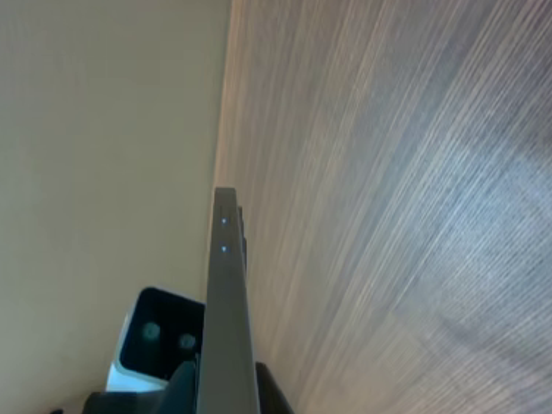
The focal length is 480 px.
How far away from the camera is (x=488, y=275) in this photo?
30.5cm

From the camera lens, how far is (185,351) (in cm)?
22.4

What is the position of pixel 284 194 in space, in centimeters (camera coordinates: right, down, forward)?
(0.7, -1.2, 48.0)

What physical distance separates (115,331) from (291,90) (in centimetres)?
52.3

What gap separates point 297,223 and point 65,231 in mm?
264

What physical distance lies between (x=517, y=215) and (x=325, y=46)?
17.5 centimetres

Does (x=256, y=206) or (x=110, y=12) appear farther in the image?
(x=256, y=206)

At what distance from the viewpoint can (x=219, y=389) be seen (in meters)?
0.07

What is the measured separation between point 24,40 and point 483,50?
1.032 feet

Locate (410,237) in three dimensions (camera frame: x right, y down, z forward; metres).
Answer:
(0.094, 0.021, 0.351)

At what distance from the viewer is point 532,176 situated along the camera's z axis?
0.851ft

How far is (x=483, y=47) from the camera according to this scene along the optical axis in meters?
0.26

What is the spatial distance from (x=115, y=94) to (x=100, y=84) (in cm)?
1.9

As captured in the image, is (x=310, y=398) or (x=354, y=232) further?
(x=310, y=398)

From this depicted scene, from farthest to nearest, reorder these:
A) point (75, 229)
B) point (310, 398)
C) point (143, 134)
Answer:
1. point (310, 398)
2. point (75, 229)
3. point (143, 134)

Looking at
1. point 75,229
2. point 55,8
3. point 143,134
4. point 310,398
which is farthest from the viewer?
point 310,398

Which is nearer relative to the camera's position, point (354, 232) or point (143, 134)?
point (354, 232)

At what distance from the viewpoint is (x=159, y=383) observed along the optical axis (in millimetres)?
213

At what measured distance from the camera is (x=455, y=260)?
0.32 m

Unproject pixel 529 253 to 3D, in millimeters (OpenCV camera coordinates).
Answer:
(138, 26, 276)

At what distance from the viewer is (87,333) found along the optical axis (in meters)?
0.70

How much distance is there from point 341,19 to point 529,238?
18.3 centimetres

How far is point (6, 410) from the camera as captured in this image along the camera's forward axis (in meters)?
0.71
